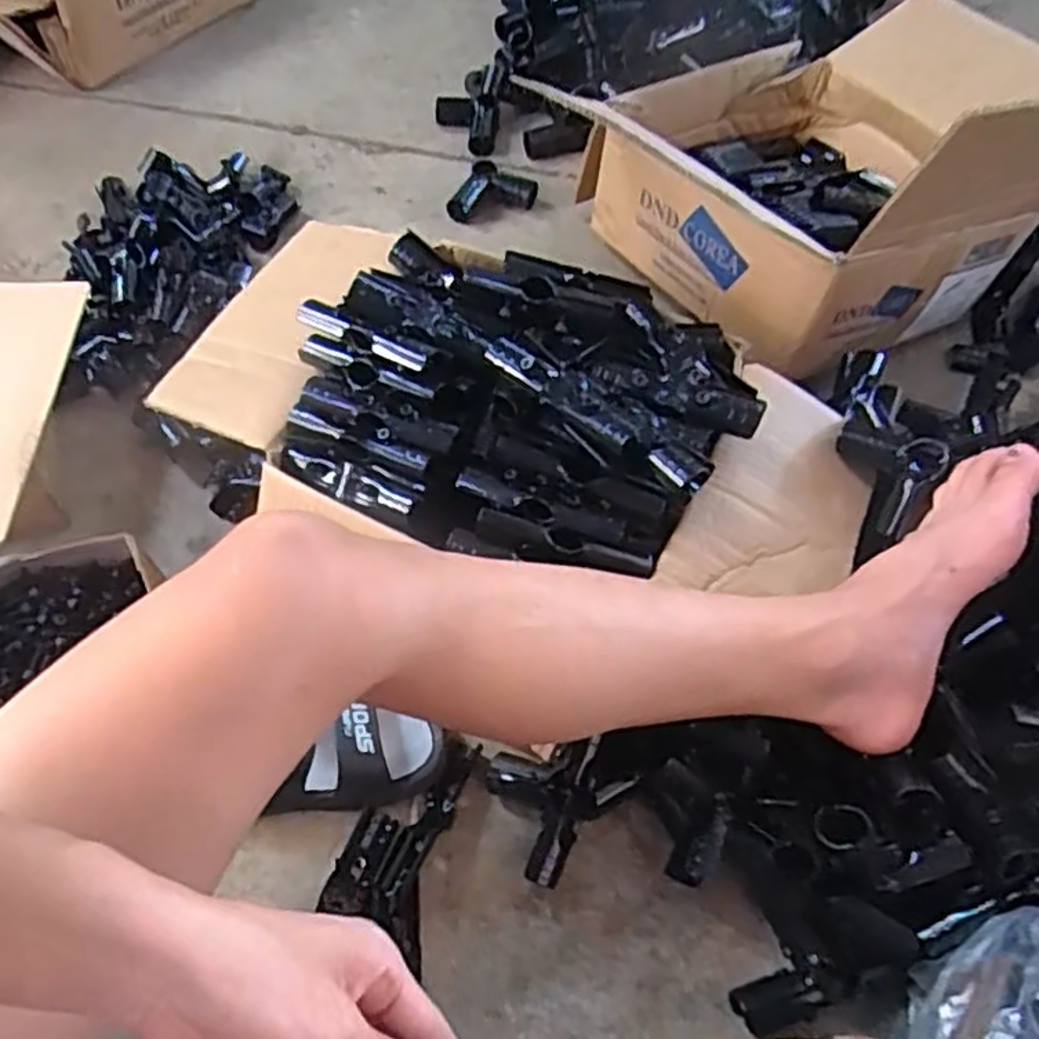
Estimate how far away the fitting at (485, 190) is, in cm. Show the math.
Edge pixels: (446, 204), (538, 183)
Actual span: about 11.2 cm
Apparent span = sqrt((538 - 446)^2 + (204 - 183)^2) = 94 px
Focal length: about 840 px
Depth = focal length * actual span / apparent span = 840 * 11.2 / 94 = 100.1 cm
